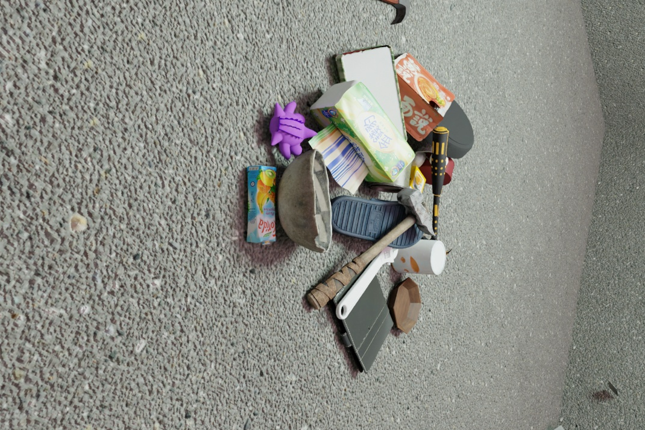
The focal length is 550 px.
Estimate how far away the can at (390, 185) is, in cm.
119.2
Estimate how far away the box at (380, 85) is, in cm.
112.1
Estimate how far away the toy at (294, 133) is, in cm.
94.2
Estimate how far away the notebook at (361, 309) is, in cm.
117.4
